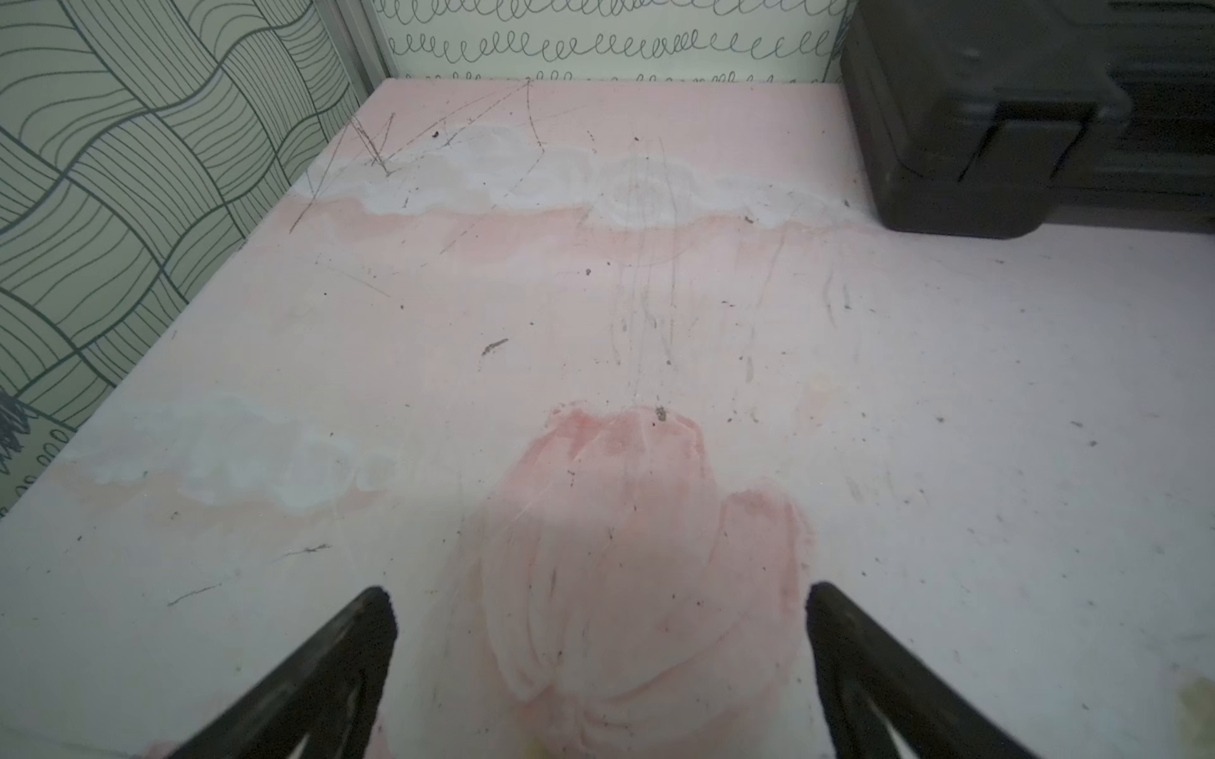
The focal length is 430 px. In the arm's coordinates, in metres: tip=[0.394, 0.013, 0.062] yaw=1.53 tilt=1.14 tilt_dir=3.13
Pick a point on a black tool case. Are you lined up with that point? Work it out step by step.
Black tool case: at (1026, 112)
Going straight down, the gripper lands at: (607, 643)
Gap right in the image ≈ 0.174 m
Gap up in the image ≈ 0.164 m
Image right, in the arm's axes = (cos(yaw), sin(yaw)) = (cos(1.53), sin(1.53)) = (0.041, 0.999)
Image up, in the arm's axes = (-sin(yaw), cos(yaw)) = (-0.999, 0.041)
Move = gap right × image right + gap up × image up = 0.174 × (0.041, 0.999) + 0.164 × (-0.999, 0.041) = (-0.157, 0.181) m
New position = tip + move = (0.394, 0.013) + (-0.157, 0.181) = (0.237, 0.194) m
Length of the move = √((-0.157)² + 0.181²) = 0.240 m
Lined up (within 0.02 m)? 0.240 ≥ 0.02, so no
